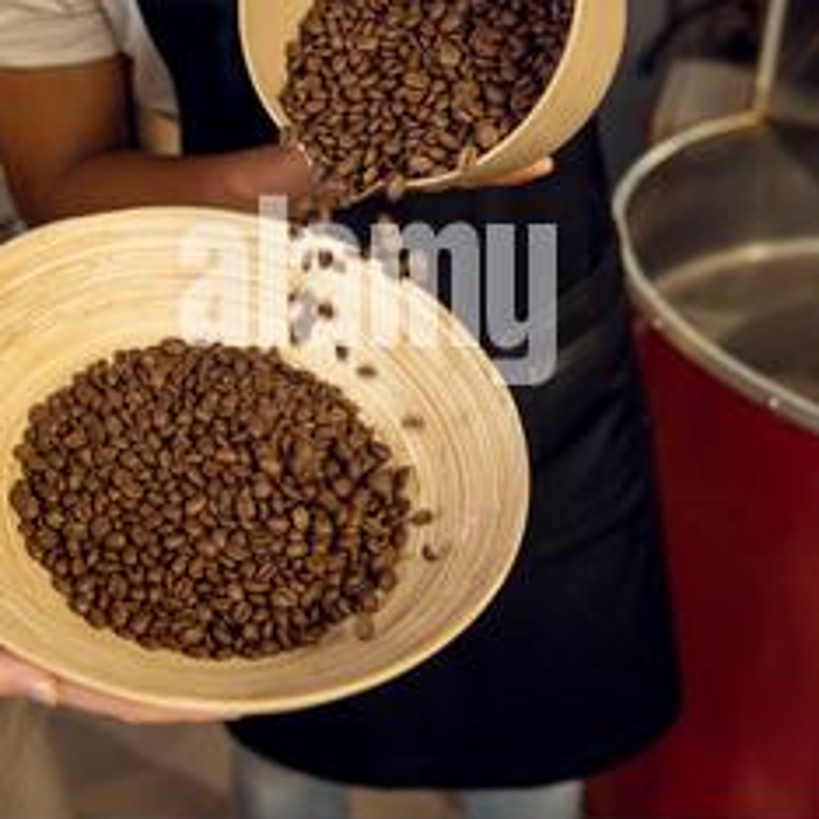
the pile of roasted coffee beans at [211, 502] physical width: 180mm
